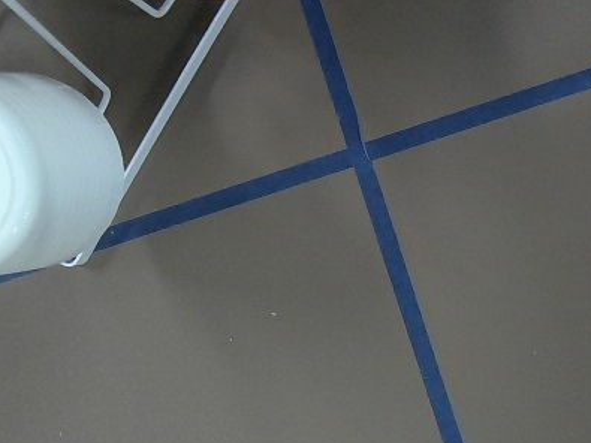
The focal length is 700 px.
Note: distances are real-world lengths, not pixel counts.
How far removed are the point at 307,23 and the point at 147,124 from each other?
0.10 meters

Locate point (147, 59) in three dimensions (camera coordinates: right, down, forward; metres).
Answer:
(-0.074, -0.081, 0.360)

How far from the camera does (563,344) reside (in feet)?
1.14

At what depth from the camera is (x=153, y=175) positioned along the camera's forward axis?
361mm

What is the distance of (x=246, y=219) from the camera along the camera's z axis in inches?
14.09

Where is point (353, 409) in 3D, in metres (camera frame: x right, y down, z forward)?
(0.030, 0.097, 0.355)

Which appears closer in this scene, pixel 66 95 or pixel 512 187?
pixel 66 95

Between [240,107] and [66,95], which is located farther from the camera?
[240,107]

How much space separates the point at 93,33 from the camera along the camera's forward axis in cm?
36.2

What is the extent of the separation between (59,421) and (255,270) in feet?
0.42

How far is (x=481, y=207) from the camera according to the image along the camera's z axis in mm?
350

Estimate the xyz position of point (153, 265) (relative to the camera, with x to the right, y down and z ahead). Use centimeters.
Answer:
(-7.2, 2.3, 36.1)

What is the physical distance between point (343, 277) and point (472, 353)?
7.7 centimetres

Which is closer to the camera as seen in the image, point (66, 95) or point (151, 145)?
point (66, 95)

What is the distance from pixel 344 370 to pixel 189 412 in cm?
8.3

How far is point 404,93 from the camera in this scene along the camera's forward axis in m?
0.35

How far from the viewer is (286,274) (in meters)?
0.36

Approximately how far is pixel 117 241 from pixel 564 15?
9.96 inches

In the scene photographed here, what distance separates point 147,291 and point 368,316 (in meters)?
0.11

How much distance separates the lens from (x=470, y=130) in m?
0.35

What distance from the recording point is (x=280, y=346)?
0.36 m
